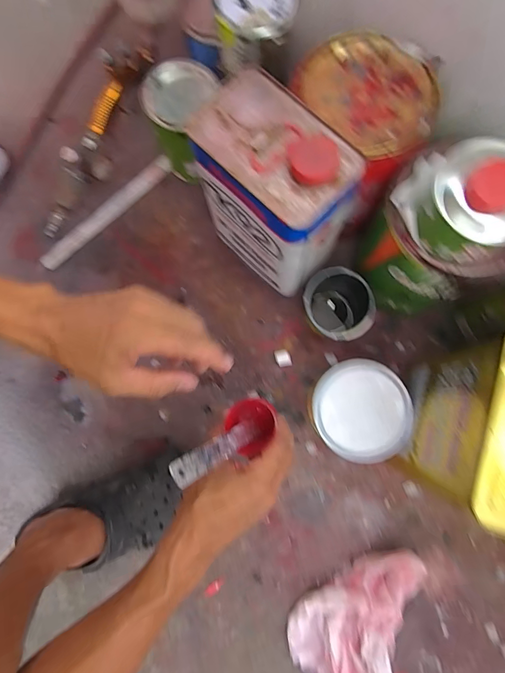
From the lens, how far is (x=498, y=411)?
0.310m

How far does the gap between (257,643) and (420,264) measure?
1.796 ft

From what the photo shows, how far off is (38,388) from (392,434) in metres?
0.537

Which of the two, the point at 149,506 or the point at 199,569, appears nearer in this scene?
the point at 199,569

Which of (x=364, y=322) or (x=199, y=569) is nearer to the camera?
(x=199, y=569)

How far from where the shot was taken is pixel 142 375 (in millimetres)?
299

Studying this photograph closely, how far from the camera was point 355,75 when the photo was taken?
0.416m

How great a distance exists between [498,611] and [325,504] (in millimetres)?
278

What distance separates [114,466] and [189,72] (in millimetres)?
586

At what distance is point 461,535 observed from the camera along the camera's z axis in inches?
20.77

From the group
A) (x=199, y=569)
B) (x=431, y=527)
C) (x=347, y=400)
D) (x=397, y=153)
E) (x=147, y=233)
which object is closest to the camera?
(x=199, y=569)

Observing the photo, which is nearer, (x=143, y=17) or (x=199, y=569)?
(x=199, y=569)

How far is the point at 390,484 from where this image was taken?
1.751 feet

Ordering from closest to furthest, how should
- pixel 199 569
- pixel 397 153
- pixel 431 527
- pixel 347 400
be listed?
pixel 199 569 → pixel 397 153 → pixel 347 400 → pixel 431 527

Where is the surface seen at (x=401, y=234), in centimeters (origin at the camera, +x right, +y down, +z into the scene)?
(16.4, -11.2, 39.6)

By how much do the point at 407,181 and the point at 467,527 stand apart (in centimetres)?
49.1

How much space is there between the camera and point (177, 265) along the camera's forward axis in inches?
24.16

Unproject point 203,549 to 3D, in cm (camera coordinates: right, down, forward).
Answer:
(-4.5, 19.6, 33.2)

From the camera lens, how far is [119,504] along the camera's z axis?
0.475 metres

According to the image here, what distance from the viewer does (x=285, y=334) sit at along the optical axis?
0.569 m

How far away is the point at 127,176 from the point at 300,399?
1.589ft

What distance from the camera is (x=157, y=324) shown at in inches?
11.40

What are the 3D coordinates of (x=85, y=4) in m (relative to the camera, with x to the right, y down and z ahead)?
(-0.353, -0.702, 0.762)
